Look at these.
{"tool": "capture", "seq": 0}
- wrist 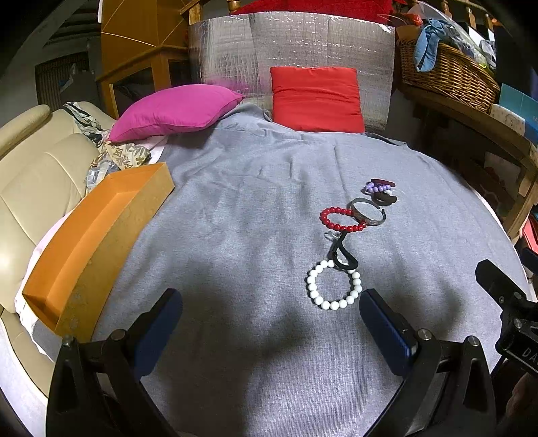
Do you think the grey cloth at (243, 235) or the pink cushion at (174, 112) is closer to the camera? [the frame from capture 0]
Pretty sure it's the grey cloth.
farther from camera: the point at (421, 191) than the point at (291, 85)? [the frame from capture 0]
No
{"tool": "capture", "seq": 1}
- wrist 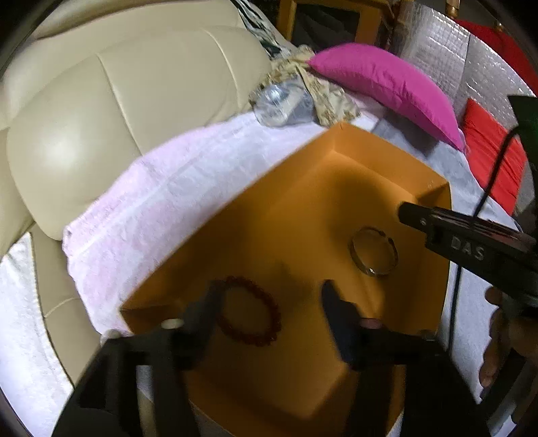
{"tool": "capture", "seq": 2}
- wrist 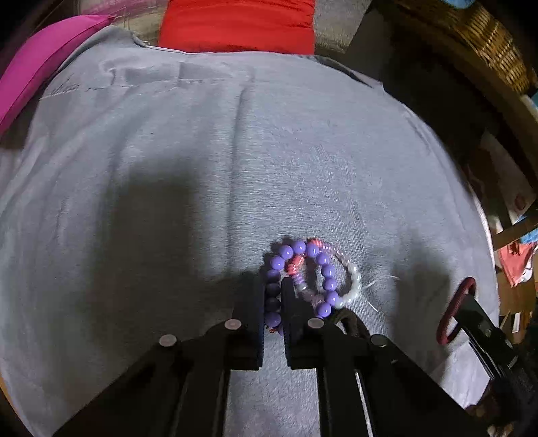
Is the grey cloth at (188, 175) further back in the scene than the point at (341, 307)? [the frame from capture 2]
Yes
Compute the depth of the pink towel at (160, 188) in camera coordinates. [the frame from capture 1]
Roughly 10.2 in.
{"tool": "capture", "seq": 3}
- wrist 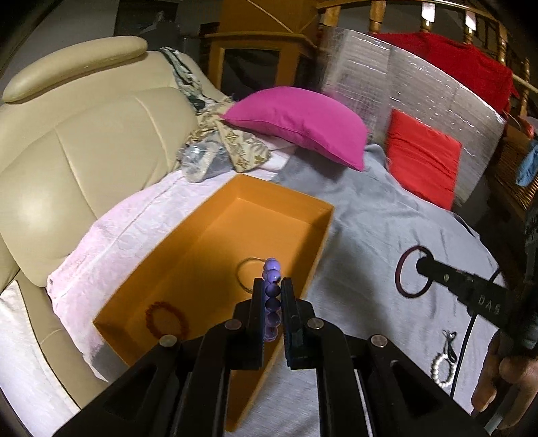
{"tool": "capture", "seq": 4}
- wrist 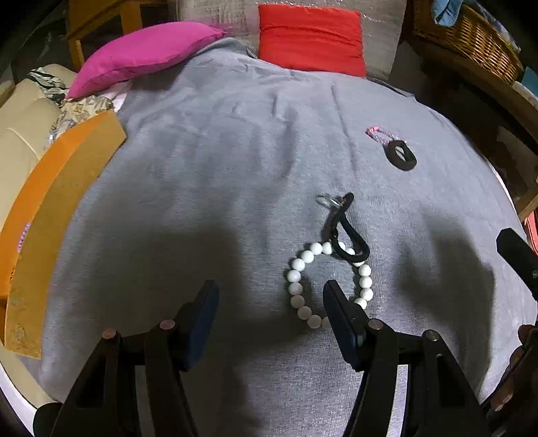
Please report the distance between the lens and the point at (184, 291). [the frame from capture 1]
About 6.7 in.
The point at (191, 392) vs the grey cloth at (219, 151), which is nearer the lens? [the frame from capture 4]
The point at (191, 392) is in front.
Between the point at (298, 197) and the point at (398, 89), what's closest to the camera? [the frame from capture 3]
It looks like the point at (298, 197) is nearer.
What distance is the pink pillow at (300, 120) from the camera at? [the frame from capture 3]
Close to 18.2 in.
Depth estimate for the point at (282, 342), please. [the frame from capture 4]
It's 4.8 in away.
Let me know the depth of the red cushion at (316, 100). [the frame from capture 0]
Maybe 30.3 in.
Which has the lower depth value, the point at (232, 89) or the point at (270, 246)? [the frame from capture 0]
The point at (270, 246) is in front.
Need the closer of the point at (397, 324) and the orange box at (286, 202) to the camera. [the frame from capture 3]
The point at (397, 324) is nearer the lens.
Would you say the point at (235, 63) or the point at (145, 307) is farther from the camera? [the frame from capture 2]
Looks like the point at (235, 63).
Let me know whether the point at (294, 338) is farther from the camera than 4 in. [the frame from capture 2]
No
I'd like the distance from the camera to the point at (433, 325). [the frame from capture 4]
Close to 4.5 in.
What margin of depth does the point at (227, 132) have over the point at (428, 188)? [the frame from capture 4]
The point at (227, 132) sits 2.1 in further back.
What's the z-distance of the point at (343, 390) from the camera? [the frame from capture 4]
It's 3.9 in away.
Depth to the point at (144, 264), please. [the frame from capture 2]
It's 4.8 in away.
